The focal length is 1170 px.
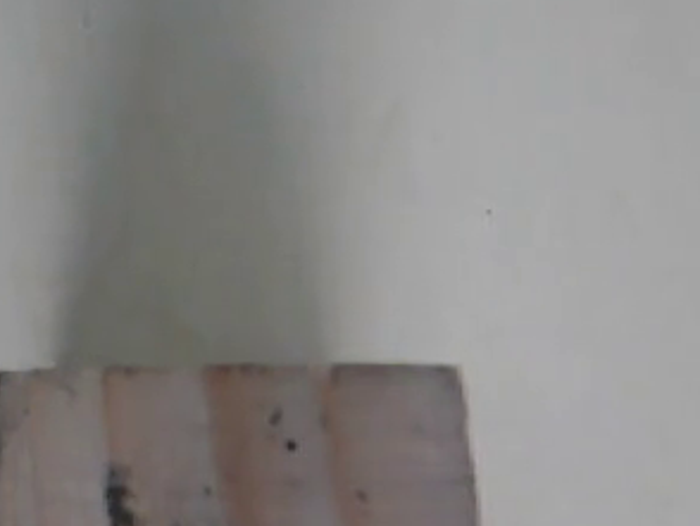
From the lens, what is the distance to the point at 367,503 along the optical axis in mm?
120

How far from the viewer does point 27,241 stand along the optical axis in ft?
1.04

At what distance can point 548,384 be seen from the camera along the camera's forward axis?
0.33 meters

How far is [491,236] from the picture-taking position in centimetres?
33.9

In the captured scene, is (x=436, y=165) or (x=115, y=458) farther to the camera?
(x=436, y=165)

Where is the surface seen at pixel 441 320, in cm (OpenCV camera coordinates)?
(2.5, 1.6, 33.0)

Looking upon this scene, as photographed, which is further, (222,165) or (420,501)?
(222,165)

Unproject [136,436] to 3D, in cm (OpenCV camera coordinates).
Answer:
(-2.2, 1.8, 11.8)

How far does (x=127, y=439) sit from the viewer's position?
0.388ft

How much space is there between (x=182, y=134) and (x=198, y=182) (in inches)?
0.60

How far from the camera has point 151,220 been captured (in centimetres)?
32.5

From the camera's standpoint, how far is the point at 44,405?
0.12 metres

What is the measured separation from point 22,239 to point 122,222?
0.092 feet

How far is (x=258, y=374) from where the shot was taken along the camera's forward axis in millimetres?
124

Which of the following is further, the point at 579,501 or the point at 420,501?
the point at 579,501

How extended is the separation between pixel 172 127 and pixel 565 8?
0.405 ft

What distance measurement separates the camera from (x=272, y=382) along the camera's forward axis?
0.12m

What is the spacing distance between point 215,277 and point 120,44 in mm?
76

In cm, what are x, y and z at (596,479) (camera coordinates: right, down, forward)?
(6.6, 5.9, 32.3)

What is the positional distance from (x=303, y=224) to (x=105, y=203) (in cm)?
5.6

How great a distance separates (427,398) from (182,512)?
1.14 inches
